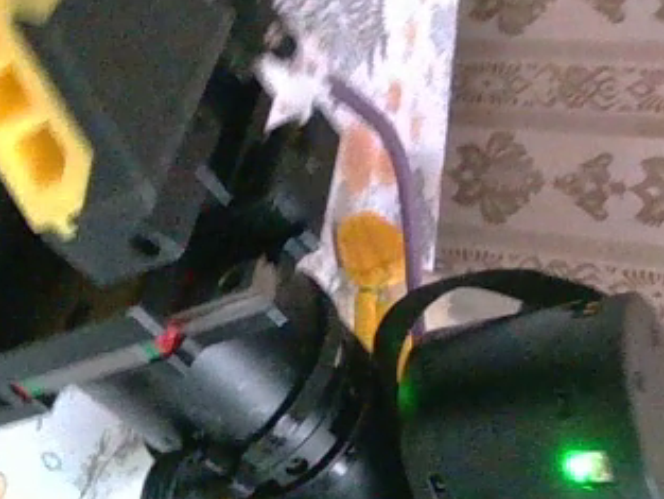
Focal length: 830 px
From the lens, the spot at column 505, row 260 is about 61 cm away.
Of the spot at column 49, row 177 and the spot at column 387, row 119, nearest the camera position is the spot at column 49, row 177.
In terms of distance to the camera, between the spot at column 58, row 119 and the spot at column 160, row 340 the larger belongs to the spot at column 160, row 340.
